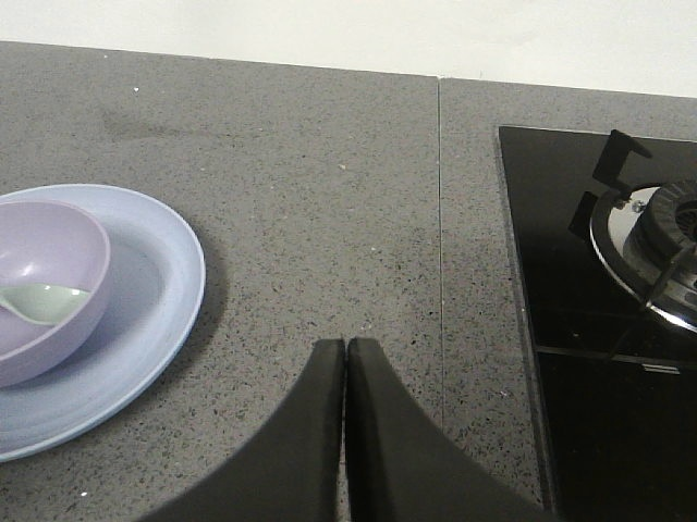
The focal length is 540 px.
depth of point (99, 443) 12in
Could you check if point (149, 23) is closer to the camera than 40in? yep
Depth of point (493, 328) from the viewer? 15in
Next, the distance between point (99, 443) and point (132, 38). 20in
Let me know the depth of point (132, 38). 26in
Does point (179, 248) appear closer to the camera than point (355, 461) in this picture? nope
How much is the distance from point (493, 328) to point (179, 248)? 9in
